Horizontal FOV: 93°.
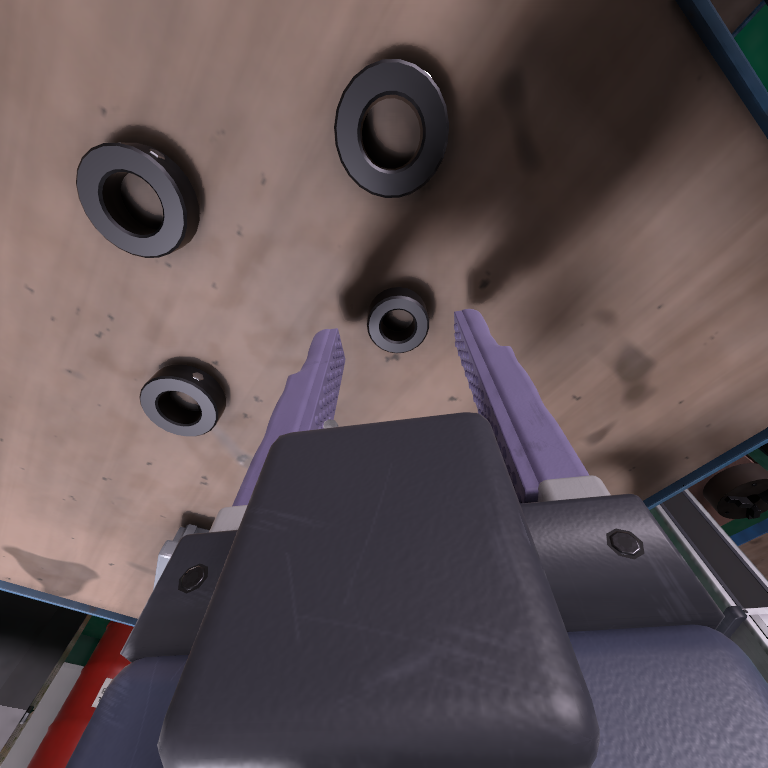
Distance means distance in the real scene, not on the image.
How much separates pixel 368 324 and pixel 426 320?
0.028m

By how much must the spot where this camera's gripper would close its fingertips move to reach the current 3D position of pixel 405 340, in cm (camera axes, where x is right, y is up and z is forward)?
(0.4, 0.0, 1.2)

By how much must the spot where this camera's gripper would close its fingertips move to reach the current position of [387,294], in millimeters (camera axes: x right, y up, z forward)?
(-5, 20, 4)

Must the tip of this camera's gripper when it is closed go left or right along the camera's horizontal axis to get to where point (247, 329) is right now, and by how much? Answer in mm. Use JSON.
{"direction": "left", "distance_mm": 78}

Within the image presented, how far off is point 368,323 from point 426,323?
0.090 ft

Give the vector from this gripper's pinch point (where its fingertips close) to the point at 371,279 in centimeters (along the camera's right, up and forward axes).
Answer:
(-1.2, 2.9, 0.9)

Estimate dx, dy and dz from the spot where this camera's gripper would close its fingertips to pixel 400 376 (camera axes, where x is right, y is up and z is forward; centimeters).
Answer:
(0.3, -1.8, 3.9)

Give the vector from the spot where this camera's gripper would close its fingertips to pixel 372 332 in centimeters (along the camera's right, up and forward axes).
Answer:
(-1.2, 0.3, 0.9)

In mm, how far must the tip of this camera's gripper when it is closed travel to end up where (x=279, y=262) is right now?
66

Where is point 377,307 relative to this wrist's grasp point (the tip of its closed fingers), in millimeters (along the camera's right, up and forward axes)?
(-9, 14, 2)

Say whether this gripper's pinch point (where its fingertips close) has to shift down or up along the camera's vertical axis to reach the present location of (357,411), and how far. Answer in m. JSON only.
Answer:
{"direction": "down", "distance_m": 0.038}

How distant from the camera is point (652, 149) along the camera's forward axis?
147mm

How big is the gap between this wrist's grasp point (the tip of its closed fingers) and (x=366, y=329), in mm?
29

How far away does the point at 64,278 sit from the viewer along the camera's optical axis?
0.177 metres

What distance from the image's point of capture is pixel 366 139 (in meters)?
0.146

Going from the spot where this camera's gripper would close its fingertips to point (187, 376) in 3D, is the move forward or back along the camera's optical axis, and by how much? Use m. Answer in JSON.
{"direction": "forward", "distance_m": 0.028}

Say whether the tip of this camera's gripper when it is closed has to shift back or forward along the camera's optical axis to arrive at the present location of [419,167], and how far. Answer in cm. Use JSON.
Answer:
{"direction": "back", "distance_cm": 2.8}

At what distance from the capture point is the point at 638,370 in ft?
0.669

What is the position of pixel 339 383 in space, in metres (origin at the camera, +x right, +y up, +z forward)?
(-0.018, 0.000, 0.150)

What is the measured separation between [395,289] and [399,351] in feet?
0.098
